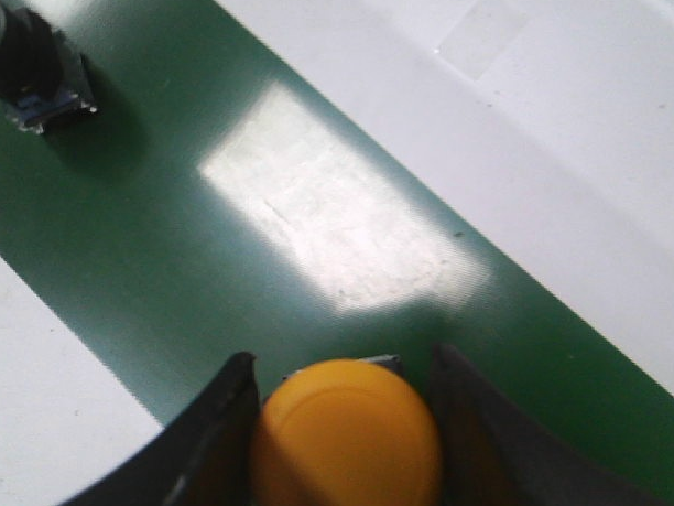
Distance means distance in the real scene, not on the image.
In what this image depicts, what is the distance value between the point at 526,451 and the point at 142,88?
9.17 inches

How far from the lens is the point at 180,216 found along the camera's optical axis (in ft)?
0.79

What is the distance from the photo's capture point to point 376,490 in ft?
0.30

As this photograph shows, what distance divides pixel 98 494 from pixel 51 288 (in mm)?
199

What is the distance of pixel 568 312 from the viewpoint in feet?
0.71

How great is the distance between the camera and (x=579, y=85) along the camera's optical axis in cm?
30.5

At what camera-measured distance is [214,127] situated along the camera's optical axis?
24.4 centimetres

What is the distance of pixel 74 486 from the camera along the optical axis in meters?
0.30

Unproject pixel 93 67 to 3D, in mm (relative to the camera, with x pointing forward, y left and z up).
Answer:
(253, 113, 86)

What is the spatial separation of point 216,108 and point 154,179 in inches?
1.66

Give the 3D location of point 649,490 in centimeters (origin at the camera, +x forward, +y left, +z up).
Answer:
(20.6, -11.7, -8.9)

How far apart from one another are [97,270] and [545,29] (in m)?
0.27

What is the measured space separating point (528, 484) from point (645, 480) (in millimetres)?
178

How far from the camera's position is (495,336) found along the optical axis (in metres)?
0.22

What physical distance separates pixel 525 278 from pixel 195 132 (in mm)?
156

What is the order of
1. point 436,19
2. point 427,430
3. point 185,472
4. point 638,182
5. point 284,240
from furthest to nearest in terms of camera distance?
point 436,19, point 638,182, point 284,240, point 427,430, point 185,472

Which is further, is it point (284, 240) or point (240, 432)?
point (284, 240)

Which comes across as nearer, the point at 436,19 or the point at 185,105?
the point at 185,105

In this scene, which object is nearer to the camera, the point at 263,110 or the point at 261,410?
the point at 261,410

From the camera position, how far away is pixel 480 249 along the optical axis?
0.23 m

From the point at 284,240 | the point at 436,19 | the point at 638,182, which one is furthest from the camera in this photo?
the point at 436,19

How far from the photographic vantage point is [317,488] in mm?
92

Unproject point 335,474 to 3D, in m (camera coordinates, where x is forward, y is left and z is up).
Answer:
(0.092, 0.000, -0.037)
